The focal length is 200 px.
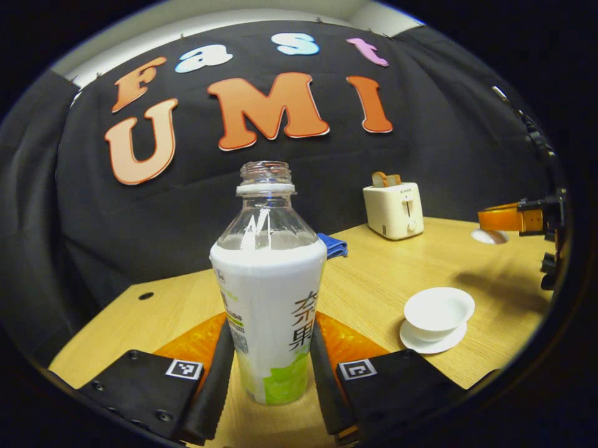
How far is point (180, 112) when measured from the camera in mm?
476

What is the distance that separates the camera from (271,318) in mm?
85

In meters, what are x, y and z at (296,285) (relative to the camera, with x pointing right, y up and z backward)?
(-0.001, -0.031, -0.085)

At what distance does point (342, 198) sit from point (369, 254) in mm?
285

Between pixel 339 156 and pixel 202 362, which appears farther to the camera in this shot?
pixel 339 156

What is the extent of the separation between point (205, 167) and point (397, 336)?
63.6 cm

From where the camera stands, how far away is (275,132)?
57.7cm

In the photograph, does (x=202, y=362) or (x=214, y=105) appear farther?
(x=214, y=105)

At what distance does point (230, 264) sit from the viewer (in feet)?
0.26

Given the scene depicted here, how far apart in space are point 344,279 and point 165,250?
0.54 metres

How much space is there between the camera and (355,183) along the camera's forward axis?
0.70m

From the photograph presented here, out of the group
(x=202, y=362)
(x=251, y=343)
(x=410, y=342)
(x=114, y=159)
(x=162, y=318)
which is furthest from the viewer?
(x=114, y=159)

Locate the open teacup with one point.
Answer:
[438, 309]

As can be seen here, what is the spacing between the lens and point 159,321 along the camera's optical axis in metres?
0.29

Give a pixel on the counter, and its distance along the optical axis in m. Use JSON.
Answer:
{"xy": [370, 279], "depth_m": 0.360}

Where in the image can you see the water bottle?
(270, 292)

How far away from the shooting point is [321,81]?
579 millimetres

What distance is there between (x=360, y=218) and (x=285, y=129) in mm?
449

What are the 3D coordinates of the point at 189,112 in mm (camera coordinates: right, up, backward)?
(-342, 423, -484)

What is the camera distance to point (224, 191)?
21.94 inches
